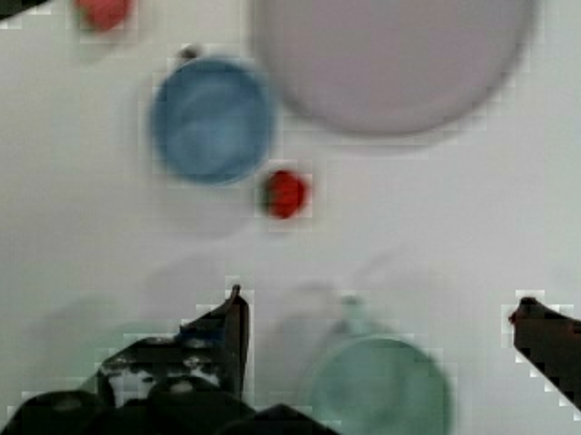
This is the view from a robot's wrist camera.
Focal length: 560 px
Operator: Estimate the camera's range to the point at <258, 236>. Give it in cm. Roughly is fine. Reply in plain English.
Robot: Roughly 50 cm from the viewpoint.
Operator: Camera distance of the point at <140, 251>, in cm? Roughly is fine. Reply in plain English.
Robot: Somewhere near 50 cm.
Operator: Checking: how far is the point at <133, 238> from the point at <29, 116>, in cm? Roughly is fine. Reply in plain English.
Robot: Close to 14 cm.
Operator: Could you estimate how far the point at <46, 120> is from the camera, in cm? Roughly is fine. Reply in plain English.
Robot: Roughly 48 cm.
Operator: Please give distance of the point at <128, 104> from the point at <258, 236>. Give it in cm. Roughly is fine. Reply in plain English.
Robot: Close to 16 cm.
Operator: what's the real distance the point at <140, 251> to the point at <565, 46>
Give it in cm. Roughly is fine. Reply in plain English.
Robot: My estimate is 42 cm.
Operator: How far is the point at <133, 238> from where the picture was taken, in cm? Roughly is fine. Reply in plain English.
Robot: Estimated at 50 cm.
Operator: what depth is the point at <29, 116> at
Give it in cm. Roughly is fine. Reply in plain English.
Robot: Looks like 47 cm.
